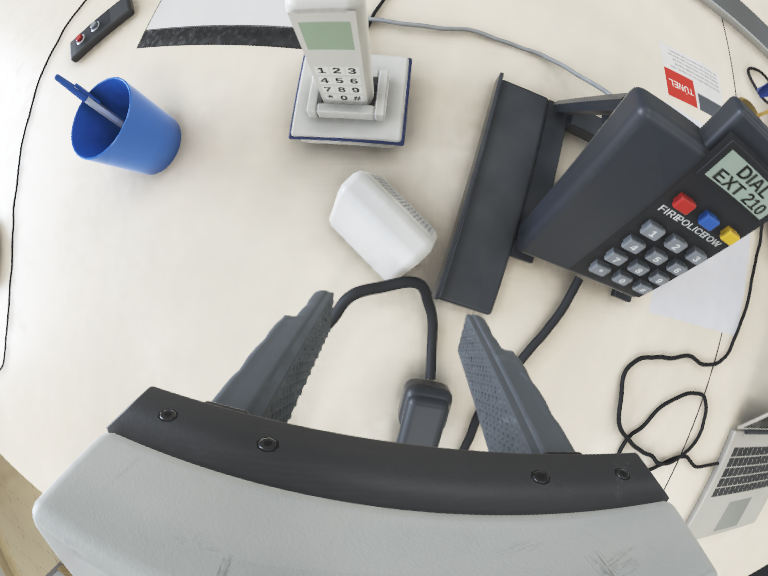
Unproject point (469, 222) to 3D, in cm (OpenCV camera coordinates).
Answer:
(7.8, -6.0, 32.4)

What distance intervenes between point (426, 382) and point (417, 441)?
0.182 feet

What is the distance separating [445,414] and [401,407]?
4.1 cm

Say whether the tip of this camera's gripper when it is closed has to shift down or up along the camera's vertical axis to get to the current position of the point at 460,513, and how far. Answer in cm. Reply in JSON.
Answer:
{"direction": "down", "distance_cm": 2.2}

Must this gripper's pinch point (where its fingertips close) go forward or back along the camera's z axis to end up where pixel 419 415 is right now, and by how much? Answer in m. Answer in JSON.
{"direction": "forward", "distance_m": 0.098}

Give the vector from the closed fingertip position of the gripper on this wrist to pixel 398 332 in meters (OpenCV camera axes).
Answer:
(0.006, 0.022, 0.136)

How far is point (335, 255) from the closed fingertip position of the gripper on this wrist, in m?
0.15

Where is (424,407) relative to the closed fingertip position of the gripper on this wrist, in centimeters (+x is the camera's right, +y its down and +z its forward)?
(2.8, 8.4, 9.7)

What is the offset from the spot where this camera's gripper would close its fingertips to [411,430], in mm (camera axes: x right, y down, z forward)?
(17, 107, 99)

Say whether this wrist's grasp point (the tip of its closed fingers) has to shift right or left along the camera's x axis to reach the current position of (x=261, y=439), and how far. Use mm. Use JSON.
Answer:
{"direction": "left", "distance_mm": 33}

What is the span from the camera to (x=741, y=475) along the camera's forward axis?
342 millimetres

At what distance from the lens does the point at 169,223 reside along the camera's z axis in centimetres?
33.9

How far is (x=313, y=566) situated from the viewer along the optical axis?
0.136ft

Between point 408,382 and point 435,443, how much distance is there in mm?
63

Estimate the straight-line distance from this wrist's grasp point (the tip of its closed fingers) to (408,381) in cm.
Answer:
14.3

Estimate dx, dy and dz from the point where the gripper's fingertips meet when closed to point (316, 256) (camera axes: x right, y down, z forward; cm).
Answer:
(-7.2, -5.0, 13.2)

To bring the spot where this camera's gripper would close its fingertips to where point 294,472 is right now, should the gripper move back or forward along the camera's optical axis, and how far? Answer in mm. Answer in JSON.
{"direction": "back", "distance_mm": 146}

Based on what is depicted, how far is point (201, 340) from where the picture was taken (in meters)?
0.35

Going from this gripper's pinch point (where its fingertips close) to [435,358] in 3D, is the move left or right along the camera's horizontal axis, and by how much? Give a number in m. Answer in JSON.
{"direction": "right", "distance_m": 0.041}

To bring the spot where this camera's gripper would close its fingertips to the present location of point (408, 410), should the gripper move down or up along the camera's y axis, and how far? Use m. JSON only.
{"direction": "down", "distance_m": 0.088}
